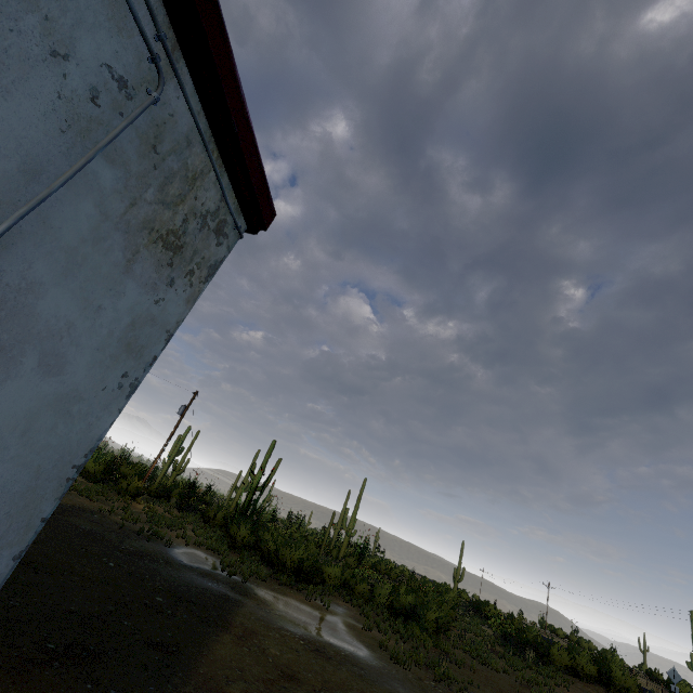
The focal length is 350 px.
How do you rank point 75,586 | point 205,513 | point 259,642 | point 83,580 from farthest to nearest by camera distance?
point 205,513 → point 259,642 → point 83,580 → point 75,586

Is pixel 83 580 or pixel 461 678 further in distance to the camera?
pixel 461 678

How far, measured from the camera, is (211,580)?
12.0m

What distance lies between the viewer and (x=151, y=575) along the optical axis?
32.2 ft

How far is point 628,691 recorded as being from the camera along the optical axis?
20.3 m

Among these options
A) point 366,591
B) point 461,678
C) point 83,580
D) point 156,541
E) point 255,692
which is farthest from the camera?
point 366,591

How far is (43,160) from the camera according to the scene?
46.2 inches

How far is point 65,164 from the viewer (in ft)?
4.06

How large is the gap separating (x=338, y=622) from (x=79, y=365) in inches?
650

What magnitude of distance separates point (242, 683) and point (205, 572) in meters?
7.97

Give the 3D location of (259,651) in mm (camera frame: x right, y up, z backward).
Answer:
(-1949, -6814, -7746)

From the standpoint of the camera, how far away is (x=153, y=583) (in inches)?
368

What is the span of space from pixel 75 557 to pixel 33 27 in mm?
11547

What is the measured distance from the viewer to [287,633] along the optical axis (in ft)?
31.3

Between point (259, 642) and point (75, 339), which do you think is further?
point (259, 642)

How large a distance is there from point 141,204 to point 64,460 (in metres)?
1.22

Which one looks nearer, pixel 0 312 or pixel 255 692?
pixel 0 312

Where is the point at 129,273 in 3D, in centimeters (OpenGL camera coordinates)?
(-102, 34, -162)

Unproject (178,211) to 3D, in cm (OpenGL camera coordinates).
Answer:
(-87, 70, -180)

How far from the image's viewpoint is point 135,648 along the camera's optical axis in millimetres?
5777

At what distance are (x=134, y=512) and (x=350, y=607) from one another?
1295 centimetres

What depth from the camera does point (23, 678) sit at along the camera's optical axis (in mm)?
4066

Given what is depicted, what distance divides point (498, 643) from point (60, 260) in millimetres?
33839
